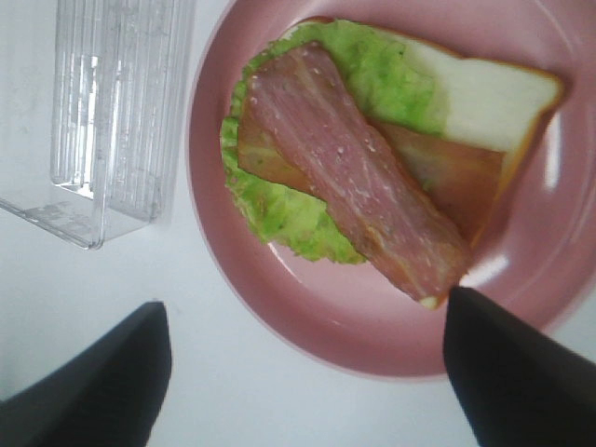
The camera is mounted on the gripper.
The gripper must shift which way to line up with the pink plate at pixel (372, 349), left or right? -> Pretty sure it's right.
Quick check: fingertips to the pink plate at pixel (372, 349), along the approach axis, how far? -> 8.9 centimetres more.
